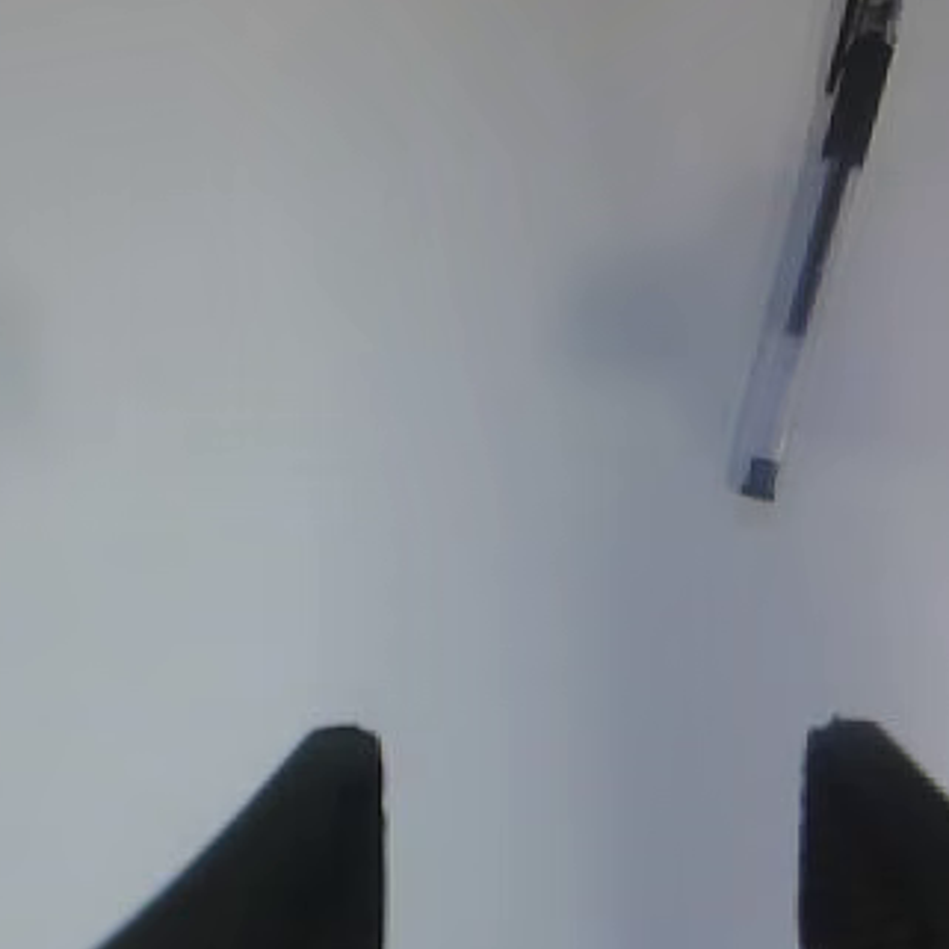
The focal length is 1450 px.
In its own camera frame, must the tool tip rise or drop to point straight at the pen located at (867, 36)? Up
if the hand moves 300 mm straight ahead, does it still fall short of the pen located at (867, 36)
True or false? False
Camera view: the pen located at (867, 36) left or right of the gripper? Right
